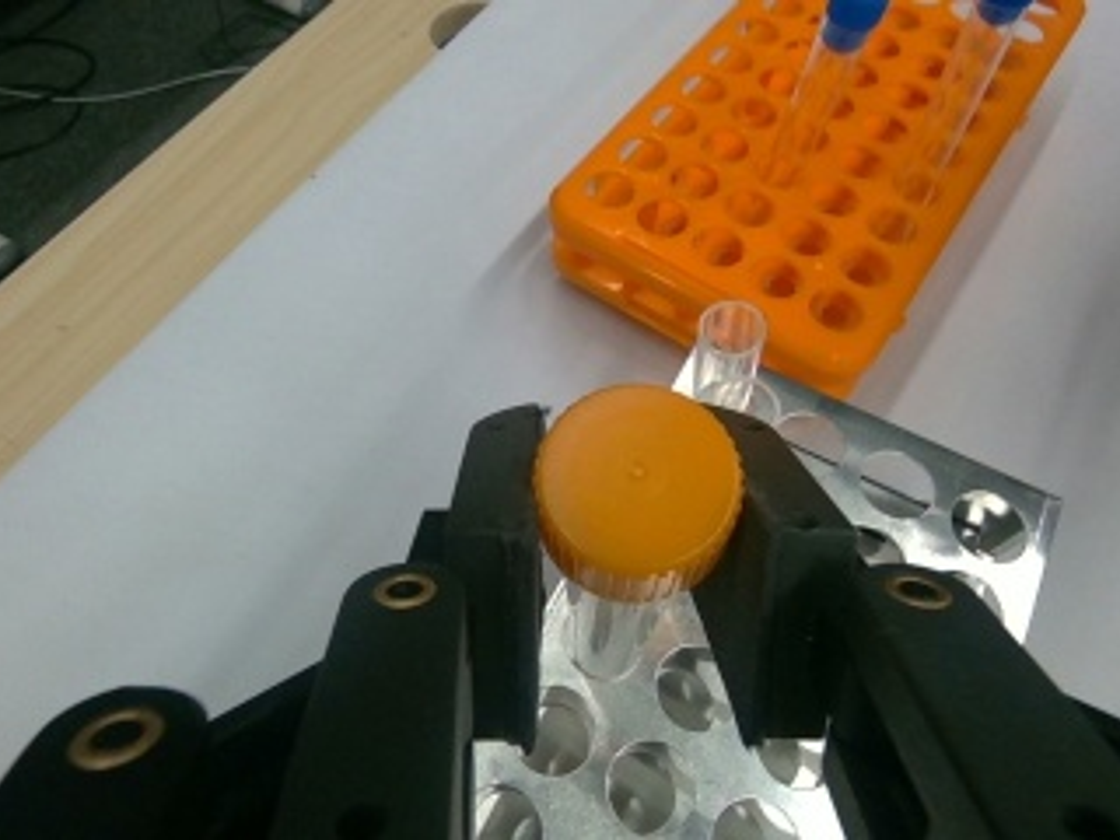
Which sideways nudge to the blue-capped tube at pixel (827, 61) is the risky one with the orange cap at pixel (635, 460) nearby, left or right from the camera's view?
[A] left
[B] right
Answer: A
Suppose the blue-capped tube stays put and the orange cap at pixel (635, 460) gets nudged away from it. Seen from the camera, does the orange cap at pixel (635, 460) slide left or right?
[A] right
[B] left
Answer: B
Which of the orange cap at pixel (635, 460) or the blue-capped tube sits with a smaller gap to the image's lower border?
[A] the blue-capped tube
[B] the orange cap
Answer: B
A robot reported the blue-capped tube as the less distant object compared with the orange cap at pixel (635, 460). Was that report accurate?
[A] yes
[B] no
Answer: B
If the image is revealed gradually from the bottom up, which of the blue-capped tube or the orange cap at pixel (635, 460) appears first?
[A] the orange cap
[B] the blue-capped tube
Answer: A
If a cord tied at the lens exactly reached the blue-capped tube, would it be too short for the orange cap at pixel (635, 460)?
[A] yes
[B] no
Answer: B
